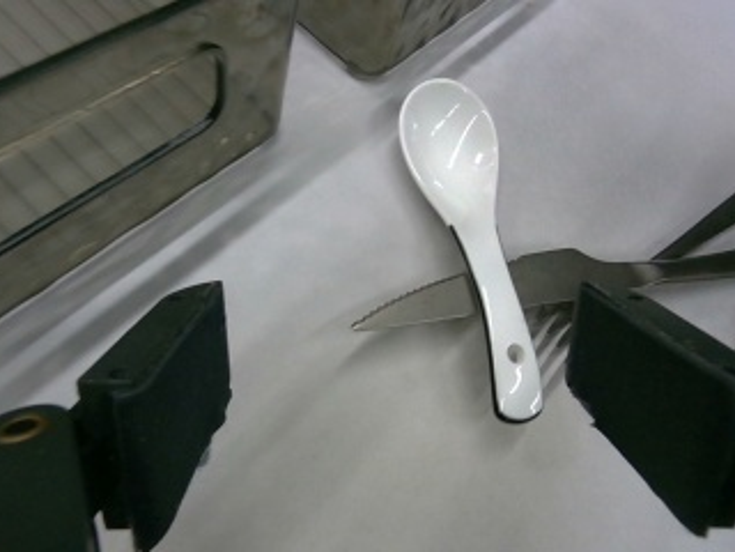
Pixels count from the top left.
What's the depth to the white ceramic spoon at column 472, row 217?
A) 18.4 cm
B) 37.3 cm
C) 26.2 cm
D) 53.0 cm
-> A
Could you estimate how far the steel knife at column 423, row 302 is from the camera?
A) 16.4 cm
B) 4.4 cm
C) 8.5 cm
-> A
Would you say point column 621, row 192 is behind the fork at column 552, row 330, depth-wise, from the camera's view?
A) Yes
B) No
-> A
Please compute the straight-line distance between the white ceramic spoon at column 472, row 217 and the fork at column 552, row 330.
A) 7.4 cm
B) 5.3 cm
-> B
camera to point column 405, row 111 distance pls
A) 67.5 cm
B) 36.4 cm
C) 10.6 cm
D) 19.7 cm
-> D
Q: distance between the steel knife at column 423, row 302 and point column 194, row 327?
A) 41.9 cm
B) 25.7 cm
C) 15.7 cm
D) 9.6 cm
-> D
